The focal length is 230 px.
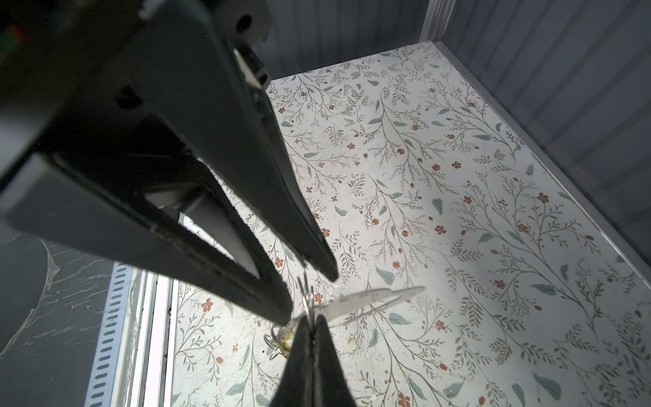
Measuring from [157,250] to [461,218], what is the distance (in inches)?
18.12

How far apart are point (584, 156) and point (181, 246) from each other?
25.05 inches

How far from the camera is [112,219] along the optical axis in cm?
5.7

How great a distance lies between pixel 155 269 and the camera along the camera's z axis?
0.064 metres

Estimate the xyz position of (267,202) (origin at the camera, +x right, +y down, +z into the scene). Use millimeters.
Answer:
(-13, 1, 66)

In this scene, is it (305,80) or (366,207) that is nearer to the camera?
(366,207)

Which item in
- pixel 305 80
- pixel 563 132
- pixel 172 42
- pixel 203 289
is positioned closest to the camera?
pixel 172 42

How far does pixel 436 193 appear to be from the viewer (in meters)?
0.433

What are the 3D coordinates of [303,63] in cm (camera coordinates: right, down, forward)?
(-2.9, -37.8, 68.6)

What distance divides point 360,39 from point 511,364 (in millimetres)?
750

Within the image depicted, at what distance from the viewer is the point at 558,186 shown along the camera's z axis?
414mm

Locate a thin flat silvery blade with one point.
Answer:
(370,299)

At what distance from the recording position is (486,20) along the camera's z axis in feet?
1.751

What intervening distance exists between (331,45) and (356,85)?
0.538ft

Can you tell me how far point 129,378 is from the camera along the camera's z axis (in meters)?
0.343

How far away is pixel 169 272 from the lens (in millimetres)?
65

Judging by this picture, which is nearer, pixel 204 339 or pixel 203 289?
pixel 203 289

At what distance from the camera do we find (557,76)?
42.3cm
